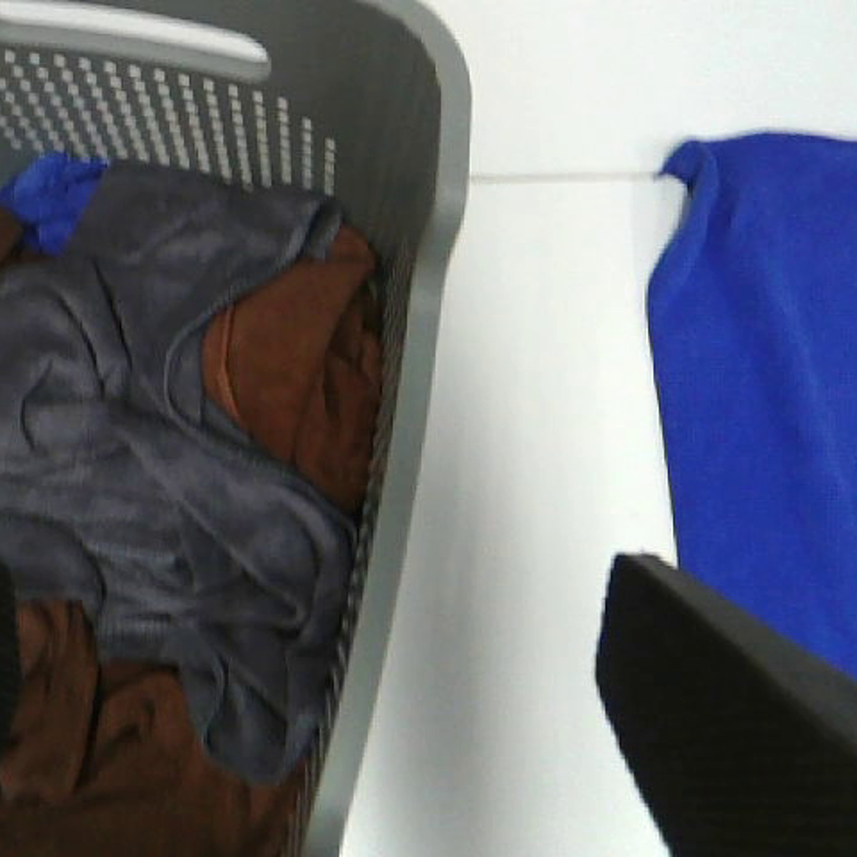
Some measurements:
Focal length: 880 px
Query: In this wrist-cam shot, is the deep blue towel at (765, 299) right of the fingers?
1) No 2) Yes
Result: 2)
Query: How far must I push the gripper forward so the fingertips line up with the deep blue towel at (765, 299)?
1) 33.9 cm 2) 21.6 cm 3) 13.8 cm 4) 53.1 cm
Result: 1)
